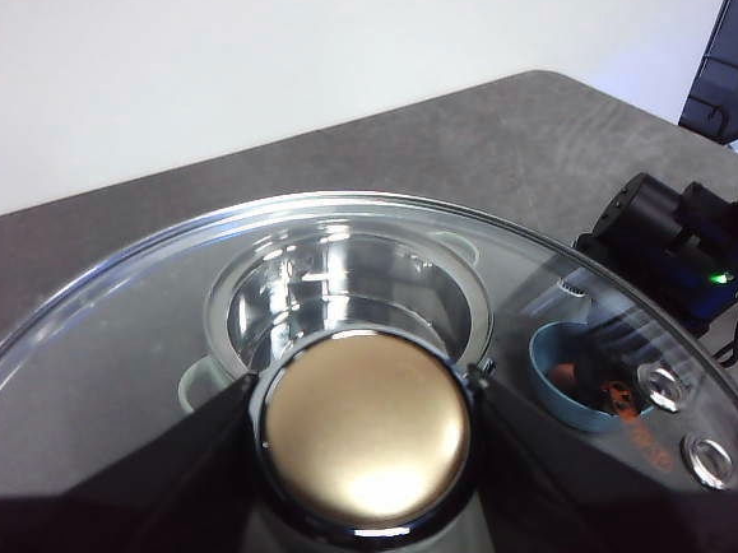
Judging from the image, how far is the lid near [139, 344] from point [42, 316]?
Options: 1.6 centimeters | 2.9 centimeters
-> 2.9 centimeters
What's the depth of point [42, 316] in this frame?
Options: 59.0 centimeters | 32.3 centimeters | 17.7 centimeters | 107.7 centimeters
-> 17.7 centimeters
What's the camera's distance to point [4, 359]?
Options: 16.9 centimeters | 36.4 centimeters
-> 16.9 centimeters
I'd like the distance from the camera to the lid near [139, 344].
Options: 59.5 centimeters | 18.3 centimeters | 27.1 centimeters | 40.2 centimeters
-> 18.3 centimeters
From this vantage point, how far off is point [692, 145]?
Options: 39.8 centimeters | 62.2 centimeters | 97.1 centimeters | 151.5 centimeters
-> 97.1 centimeters
I need the actual distance from point [488, 240] to point [692, 145], not the on-screen one.
Options: 55.3 centimeters | 92.5 centimeters | 33.0 centimeters | 19.7 centimeters
-> 92.5 centimeters
